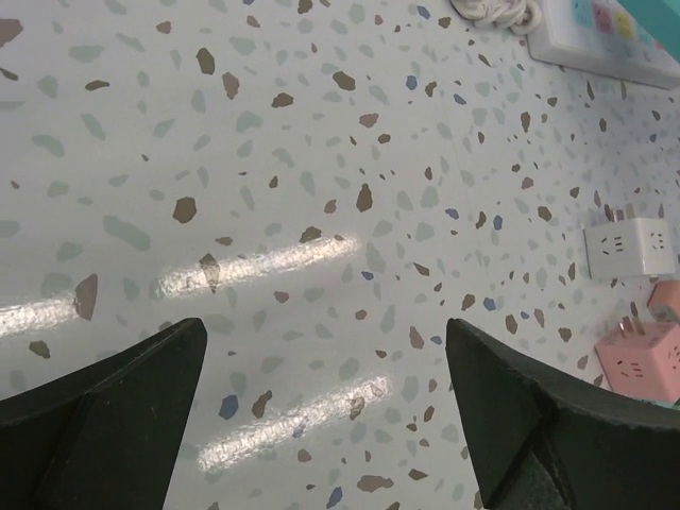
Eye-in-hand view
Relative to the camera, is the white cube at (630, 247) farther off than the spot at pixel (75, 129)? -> Yes
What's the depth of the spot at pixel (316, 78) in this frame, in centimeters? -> 33.7 cm
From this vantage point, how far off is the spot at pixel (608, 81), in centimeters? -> 52.7 cm
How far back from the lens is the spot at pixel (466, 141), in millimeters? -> 402 mm
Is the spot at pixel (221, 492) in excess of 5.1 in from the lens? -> Yes
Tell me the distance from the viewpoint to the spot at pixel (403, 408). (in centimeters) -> 33.0 cm
